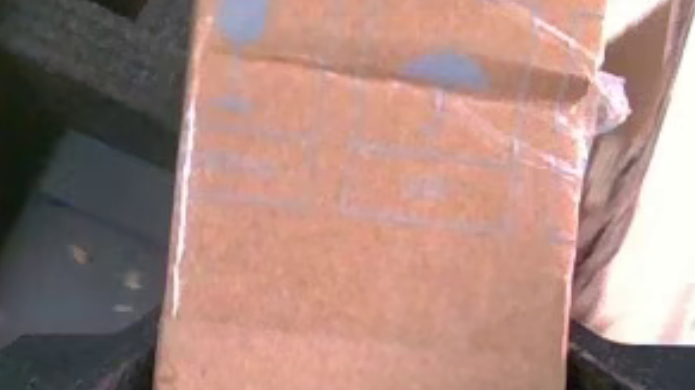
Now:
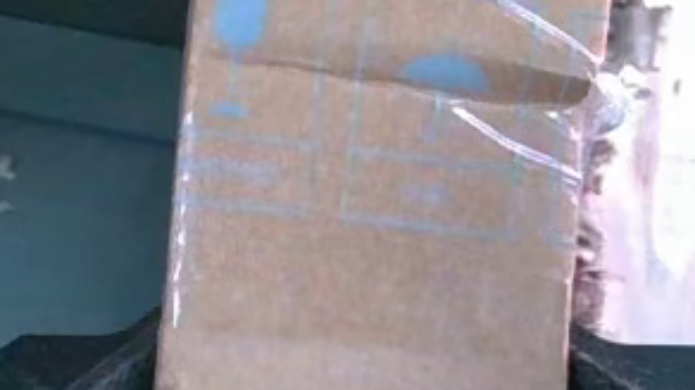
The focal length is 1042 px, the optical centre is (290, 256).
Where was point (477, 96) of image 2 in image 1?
moved
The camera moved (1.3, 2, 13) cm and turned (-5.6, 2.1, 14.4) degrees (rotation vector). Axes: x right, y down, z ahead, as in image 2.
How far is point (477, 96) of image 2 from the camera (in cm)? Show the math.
In image 1: it moved, so can't triangulate
Depth by eye ≈ 12.7 cm
